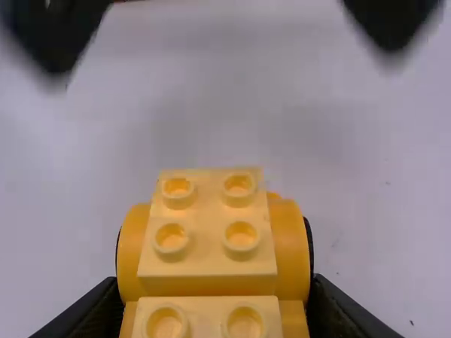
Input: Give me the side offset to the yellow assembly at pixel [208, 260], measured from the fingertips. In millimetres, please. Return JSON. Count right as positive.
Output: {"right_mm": -1}
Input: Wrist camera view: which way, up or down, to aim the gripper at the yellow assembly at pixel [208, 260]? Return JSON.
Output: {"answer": "up"}
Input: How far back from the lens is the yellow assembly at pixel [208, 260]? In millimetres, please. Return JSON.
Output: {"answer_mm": 74}
